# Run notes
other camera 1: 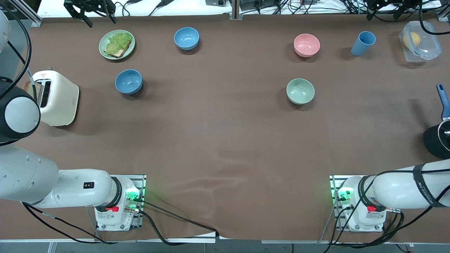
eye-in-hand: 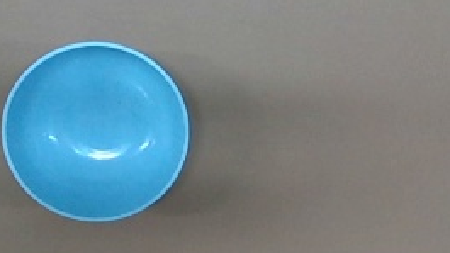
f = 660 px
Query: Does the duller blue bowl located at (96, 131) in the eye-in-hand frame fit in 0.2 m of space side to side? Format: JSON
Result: {"estimate": true}
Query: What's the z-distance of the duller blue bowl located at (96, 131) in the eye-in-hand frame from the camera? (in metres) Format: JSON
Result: {"estimate_m": 0.525}
